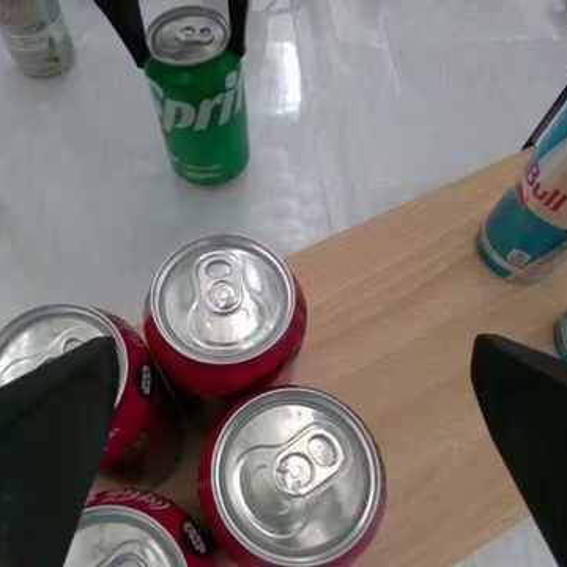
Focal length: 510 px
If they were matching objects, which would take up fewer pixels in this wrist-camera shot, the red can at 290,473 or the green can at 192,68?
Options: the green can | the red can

the green can

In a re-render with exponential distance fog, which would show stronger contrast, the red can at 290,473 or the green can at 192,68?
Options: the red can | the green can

the red can

